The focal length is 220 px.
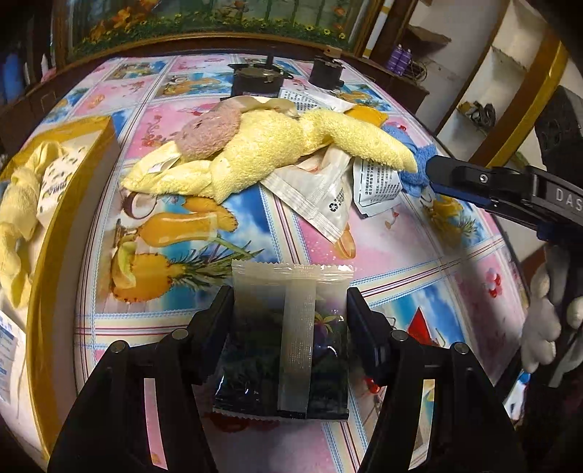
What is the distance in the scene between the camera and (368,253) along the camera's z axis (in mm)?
169

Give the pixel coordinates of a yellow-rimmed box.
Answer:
[55,255]

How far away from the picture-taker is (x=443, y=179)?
0.113 metres

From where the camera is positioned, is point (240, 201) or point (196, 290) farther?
point (240, 201)

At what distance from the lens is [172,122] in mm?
207

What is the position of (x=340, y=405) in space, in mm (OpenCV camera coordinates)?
(22, 73, 76)

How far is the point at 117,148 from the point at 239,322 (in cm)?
20.1

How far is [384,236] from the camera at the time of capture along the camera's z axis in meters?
0.183

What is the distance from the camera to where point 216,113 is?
14.6cm

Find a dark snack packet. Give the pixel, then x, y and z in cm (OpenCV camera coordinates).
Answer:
(288, 338), at (0.0, 4.1, 8.6)

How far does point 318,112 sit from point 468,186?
128 mm

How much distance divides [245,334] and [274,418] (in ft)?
0.138

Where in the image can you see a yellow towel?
[270,149]

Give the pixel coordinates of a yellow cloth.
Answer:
[18,218]

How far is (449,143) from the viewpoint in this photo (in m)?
1.033

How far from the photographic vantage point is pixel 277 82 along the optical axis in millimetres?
199

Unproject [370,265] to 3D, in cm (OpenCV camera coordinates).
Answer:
(6.2, 2.1, 16.3)

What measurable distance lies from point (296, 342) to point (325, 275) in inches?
1.55

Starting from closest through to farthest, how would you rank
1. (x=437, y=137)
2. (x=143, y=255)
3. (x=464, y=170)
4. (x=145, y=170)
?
(x=464, y=170), (x=143, y=255), (x=145, y=170), (x=437, y=137)

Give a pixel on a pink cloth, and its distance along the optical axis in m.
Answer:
[210, 133], 0.140 m

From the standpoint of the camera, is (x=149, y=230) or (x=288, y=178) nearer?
(x=149, y=230)

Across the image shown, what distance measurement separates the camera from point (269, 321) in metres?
0.098
